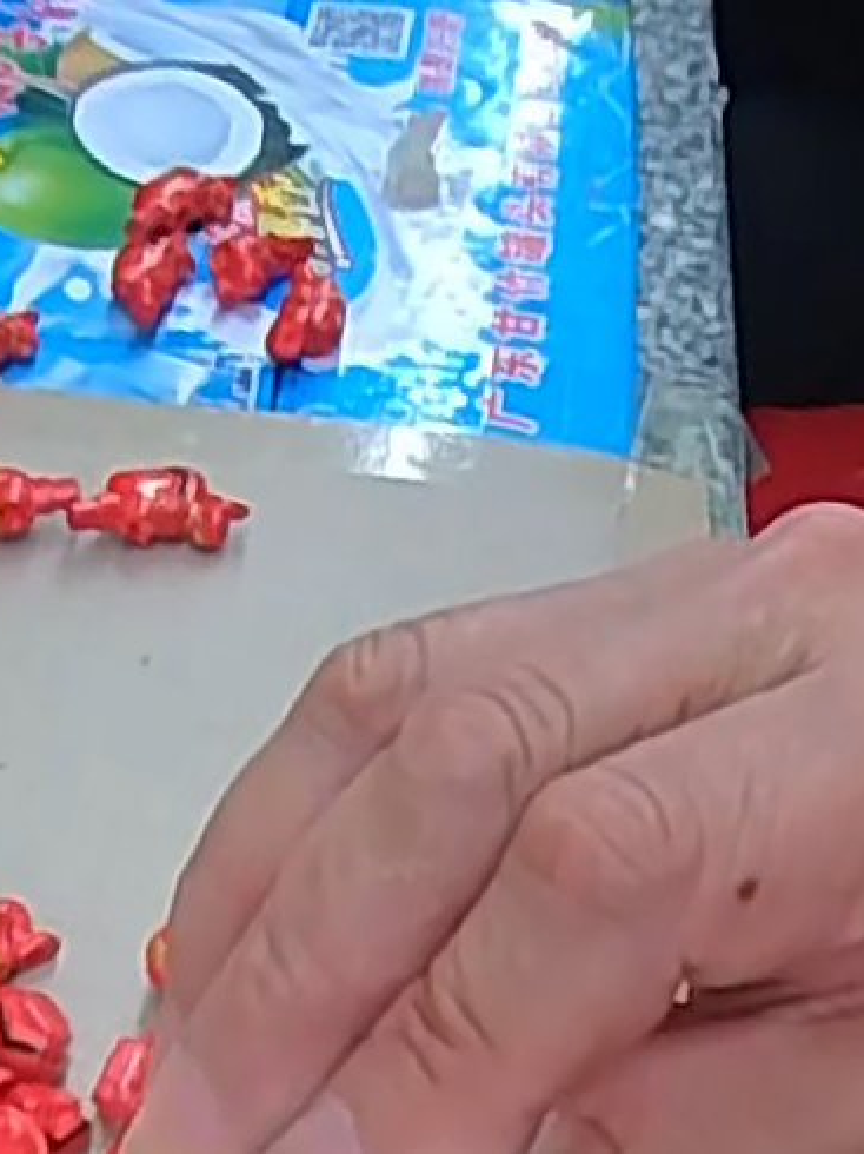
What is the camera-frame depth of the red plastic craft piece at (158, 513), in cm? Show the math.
Edges: (75, 500), (249, 515)
Real span parallel to the image plane: about 3.9 cm
Span in the image = sqrt((249 - 75)^2 + (515 - 500)^2) = 175 px
Focal length: about 1730 px
Distance from the camera = focal length * real span / span in the image = 1730 * 3.9 / 175 = 38.6 cm
